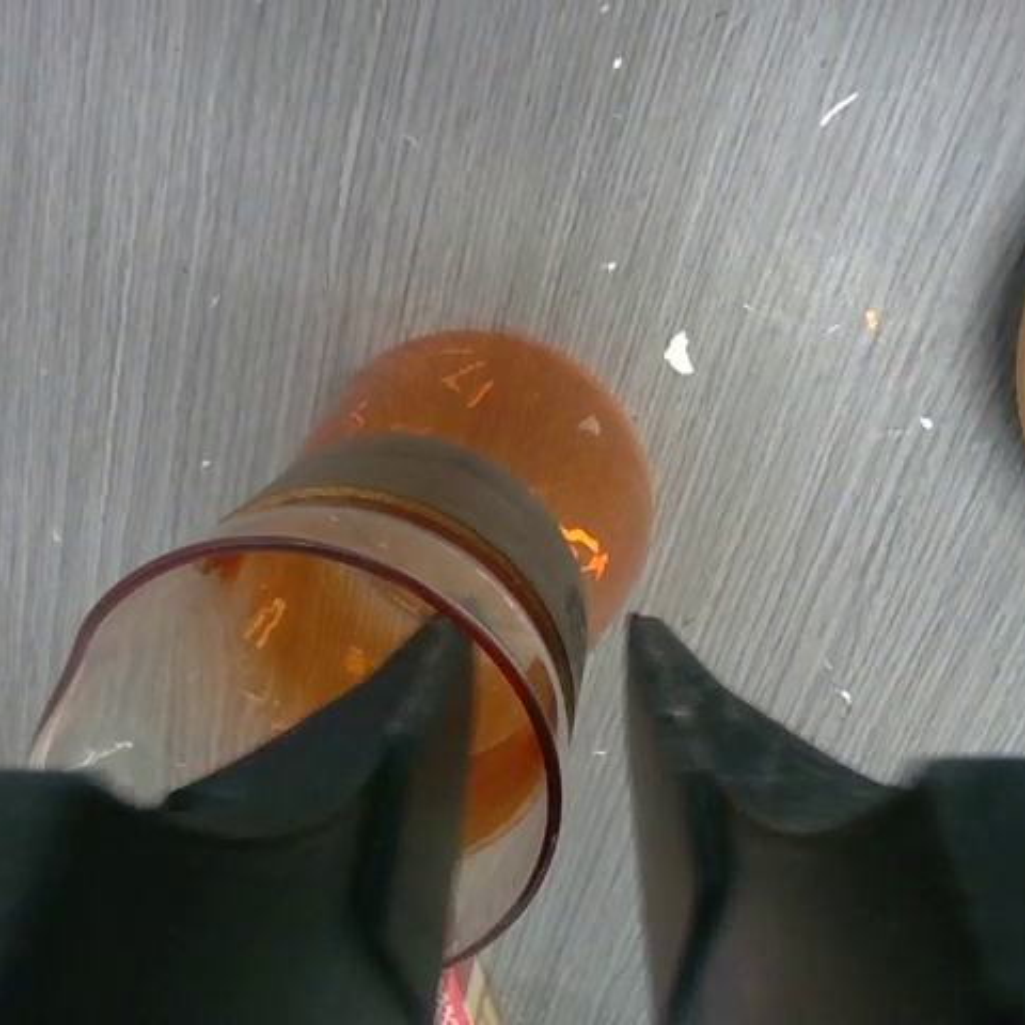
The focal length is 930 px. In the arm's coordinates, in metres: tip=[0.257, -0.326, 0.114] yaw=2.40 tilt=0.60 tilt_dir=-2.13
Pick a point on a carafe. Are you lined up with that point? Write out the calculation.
Carafe: at (511, 417)
Spot straight below the gripper: (545, 628)
Offset right in the image ≈ -0.018 m
Offset up in the image ≈ 0.023 m
Image right, in the arm's axes = (cos(yaw), sin(yaw)) = (cos(2.40), sin(2.40)) = (-0.737, 0.675)
Image up, in the arm's axes = (-sin(yaw), cos(yaw)) = (-0.675, -0.737)
Move = offset right × image right + offset up × image up = -0.018 × (-0.737, 0.675) + 0.023 × (-0.675, -0.737) = (-0.002, -0.029) m
Goal = tip + move = (0.257, -0.326) + (-0.002, -0.029) = (0.255, -0.355) m
Length of the move = √((-0.002)² + (-0.029)²) = 0.029 m
Lined up (within 0.02 m)? 0.029 ≥ 0.02, so no
